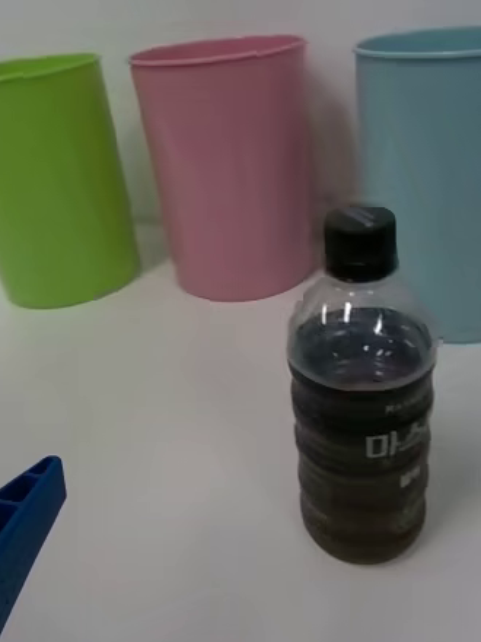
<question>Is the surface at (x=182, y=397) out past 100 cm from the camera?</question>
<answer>nope</answer>
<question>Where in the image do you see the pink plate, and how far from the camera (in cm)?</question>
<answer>I can't spot any pink plate.</answer>
